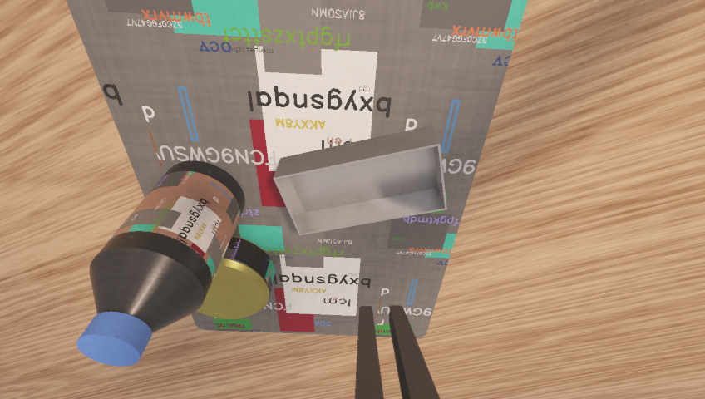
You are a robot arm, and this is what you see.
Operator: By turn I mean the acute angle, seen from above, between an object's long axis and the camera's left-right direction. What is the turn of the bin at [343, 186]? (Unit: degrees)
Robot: 14 deg
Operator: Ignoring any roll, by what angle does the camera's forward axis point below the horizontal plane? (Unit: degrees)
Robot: 53 deg
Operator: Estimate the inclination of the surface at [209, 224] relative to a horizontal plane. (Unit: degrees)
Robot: 90 deg
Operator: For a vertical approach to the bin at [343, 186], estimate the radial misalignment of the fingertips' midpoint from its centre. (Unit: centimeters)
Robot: 4.8 cm
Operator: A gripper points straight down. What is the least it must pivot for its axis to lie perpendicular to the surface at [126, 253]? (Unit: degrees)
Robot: 53 deg
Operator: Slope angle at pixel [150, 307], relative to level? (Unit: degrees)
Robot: 53 deg
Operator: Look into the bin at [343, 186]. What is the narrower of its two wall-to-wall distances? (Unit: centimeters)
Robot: 5.3 cm
